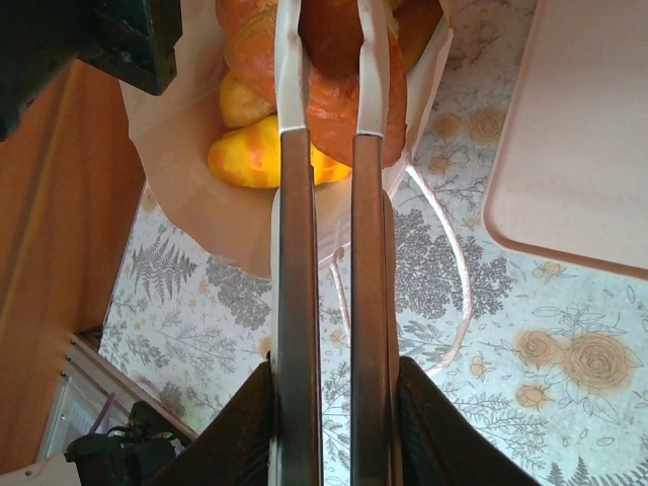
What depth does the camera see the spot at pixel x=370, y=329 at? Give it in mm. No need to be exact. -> 79
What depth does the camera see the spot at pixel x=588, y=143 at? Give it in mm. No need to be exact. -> 319
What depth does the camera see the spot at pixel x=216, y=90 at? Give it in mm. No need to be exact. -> 312
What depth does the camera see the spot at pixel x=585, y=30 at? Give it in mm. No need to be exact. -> 332
